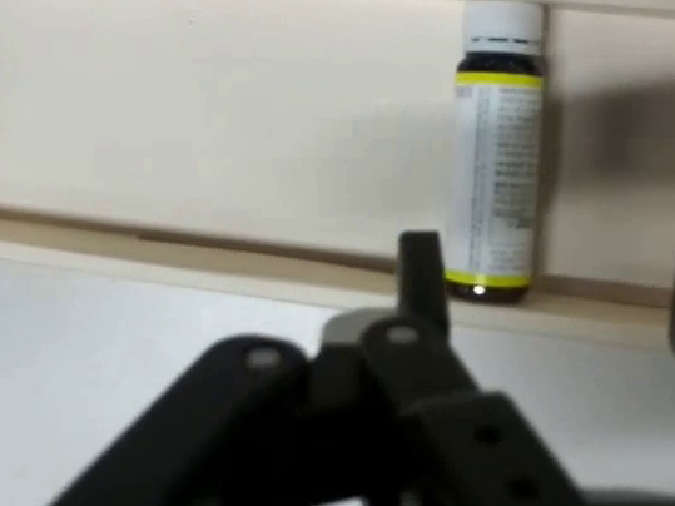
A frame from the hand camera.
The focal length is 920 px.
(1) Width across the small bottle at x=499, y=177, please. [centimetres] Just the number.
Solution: 2.4
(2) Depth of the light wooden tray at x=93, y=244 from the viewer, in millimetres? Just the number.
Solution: 271
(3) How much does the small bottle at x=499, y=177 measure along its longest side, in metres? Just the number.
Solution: 0.082
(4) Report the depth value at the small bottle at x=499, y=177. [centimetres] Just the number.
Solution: 25.2
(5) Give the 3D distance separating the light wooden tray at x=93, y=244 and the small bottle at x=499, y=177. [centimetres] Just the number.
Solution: 12.1
